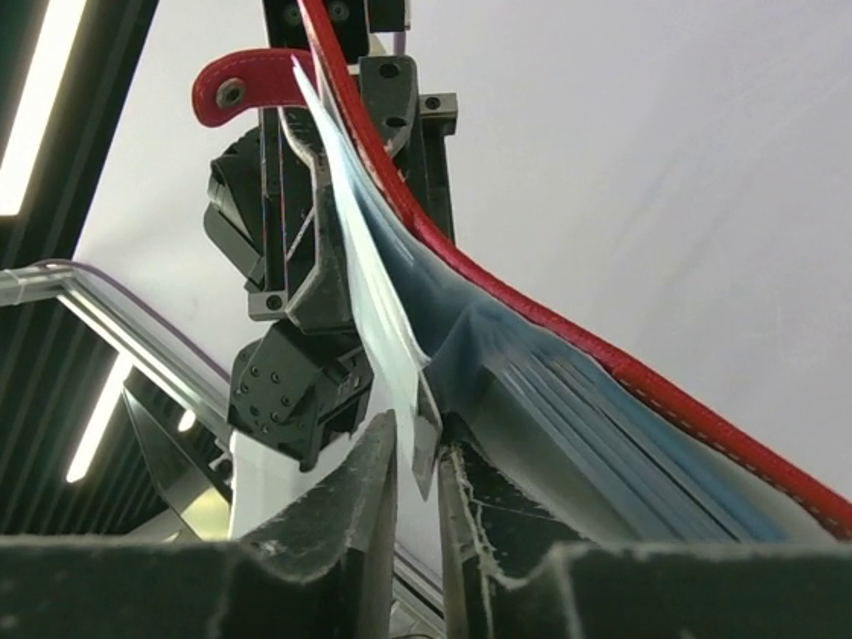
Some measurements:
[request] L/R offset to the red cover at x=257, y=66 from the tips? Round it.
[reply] Maybe 5 centimeters to the left.
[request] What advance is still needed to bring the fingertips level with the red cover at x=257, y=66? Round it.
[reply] 10 centimeters in the pointing direction.
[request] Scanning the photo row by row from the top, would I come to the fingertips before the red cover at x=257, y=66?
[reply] No.
